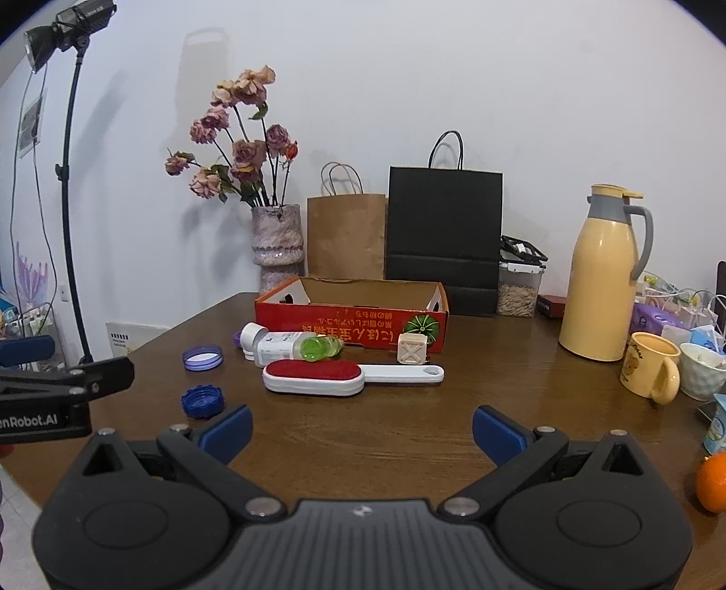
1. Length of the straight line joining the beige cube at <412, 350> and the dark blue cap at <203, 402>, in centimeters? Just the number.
30.5
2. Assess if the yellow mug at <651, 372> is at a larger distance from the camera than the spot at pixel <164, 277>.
No.
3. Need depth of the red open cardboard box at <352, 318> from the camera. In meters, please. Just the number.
0.556
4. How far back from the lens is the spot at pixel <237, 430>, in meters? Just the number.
0.113
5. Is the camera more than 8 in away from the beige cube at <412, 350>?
Yes.
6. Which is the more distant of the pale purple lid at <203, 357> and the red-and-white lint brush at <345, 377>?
pale purple lid
